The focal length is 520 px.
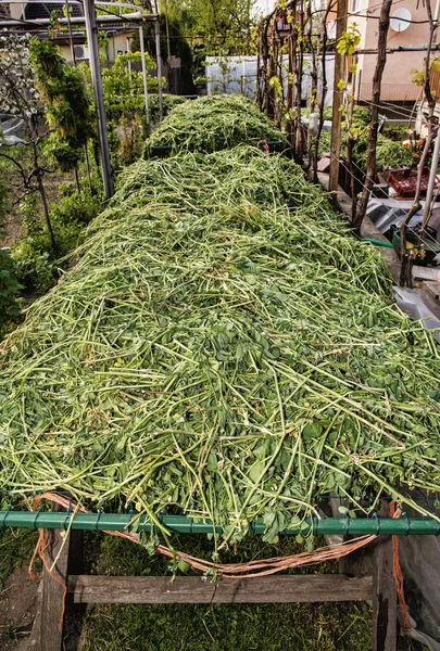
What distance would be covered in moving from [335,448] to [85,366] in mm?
1073

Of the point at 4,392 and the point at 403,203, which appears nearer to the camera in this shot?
the point at 4,392

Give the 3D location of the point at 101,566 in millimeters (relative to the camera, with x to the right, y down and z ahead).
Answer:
(-701, 1432, 3064)

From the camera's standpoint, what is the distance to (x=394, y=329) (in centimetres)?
231

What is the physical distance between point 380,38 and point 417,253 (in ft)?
5.38

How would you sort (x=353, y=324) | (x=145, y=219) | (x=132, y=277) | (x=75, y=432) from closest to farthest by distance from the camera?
(x=75, y=432) < (x=353, y=324) < (x=132, y=277) < (x=145, y=219)

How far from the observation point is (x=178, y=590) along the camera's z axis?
230 centimetres

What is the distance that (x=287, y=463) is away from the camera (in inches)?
66.7

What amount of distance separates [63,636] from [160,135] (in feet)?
16.4

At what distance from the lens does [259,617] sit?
9.15 ft

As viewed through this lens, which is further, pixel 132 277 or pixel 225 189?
pixel 225 189

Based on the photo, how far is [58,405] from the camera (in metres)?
2.03

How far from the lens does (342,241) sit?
3129 millimetres

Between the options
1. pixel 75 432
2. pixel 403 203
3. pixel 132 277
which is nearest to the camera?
pixel 75 432

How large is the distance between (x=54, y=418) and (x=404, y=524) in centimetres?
129

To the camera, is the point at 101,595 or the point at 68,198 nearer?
the point at 101,595

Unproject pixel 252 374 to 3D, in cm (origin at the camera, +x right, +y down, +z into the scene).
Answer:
(12, 19, 195)

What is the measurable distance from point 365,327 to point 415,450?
732 mm

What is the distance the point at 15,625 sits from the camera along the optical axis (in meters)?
2.74

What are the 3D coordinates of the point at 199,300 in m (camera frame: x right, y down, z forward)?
(-0.10, -0.12, 2.48)

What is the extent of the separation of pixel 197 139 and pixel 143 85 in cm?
695

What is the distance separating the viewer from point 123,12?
13.0m

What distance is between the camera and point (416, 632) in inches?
98.1
